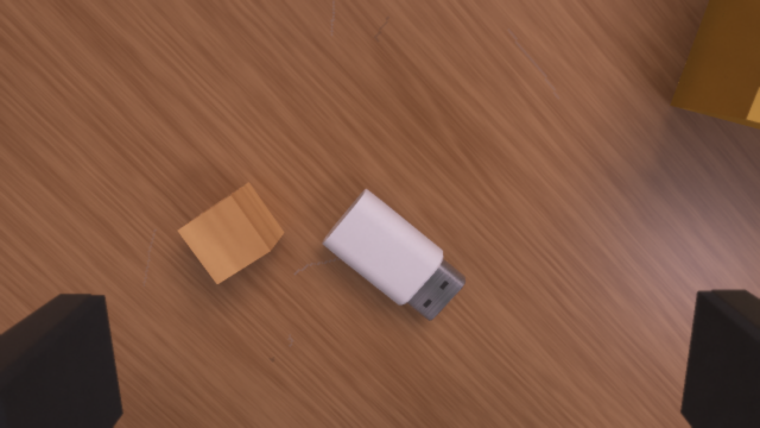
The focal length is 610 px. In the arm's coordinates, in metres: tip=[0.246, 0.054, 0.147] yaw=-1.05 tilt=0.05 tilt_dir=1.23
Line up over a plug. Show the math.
Plug: at (394, 256)
Going straight down, the gripper lands at: (404, 247)
Gap right in the picture ≈ -0.002 m
Gap up in the picture ≈ -0.002 m
Picture right, in the arm's axes = (cos(yaw), sin(yaw)) = (cos(-1.05), sin(-1.05)) = (0.498, -0.867)
Picture up, in the arm's axes = (-sin(yaw), cos(yaw)) = (0.867, 0.498)
Move = gap right × picture right + gap up × picture up = -0.002 × (0.498, -0.867) + (-0.002) × (0.867, 0.498) = (-0.003, 0.001) m
Goal = tip + move = (0.246, 0.054) + (-0.003, 0.001) = (0.243, 0.055) m
Distance to move = √((-0.003)² + 0.001²) = 0.003 m
Lined up before moving (within 0.02 m)? 0.003 < 0.02, so yes
